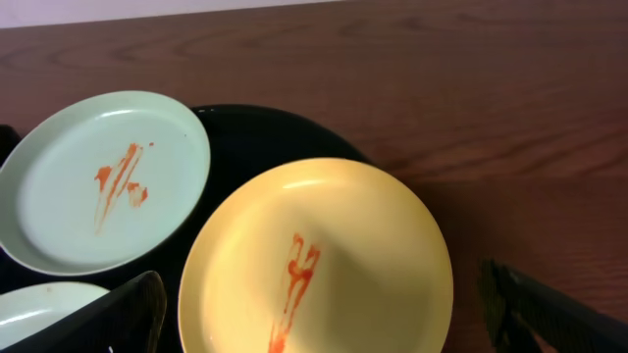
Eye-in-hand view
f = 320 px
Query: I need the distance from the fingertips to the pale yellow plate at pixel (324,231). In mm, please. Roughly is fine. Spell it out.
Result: One hundred fifty-three millimetres.
